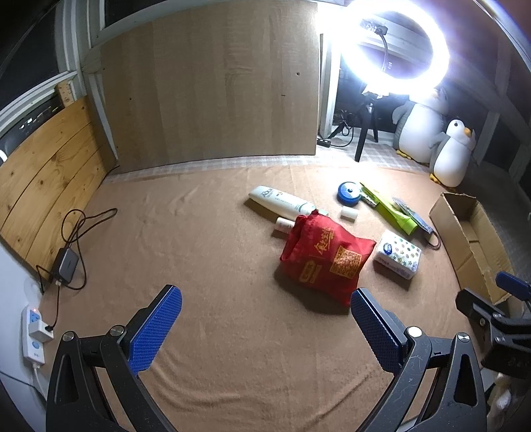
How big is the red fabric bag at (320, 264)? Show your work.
Physical size ≈ 9.2 cm
Endpoints: (310, 288), (340, 225)
Size in pixels = sqrt((340 - 310)^2 + (288 - 225)^2) = 70 px
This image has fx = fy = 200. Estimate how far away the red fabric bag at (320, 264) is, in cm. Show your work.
Distance = focal length * physical size / size in pixels = 200 * 9.2 / 70 = 26.3 cm
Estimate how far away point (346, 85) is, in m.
0.430
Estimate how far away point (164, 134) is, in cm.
42.8
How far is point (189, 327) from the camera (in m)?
0.231
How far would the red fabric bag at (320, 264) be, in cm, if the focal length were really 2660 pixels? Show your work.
Distance = focal length * physical size / size in pixels = 2660 * 9.2 / 70 = 349.6 cm
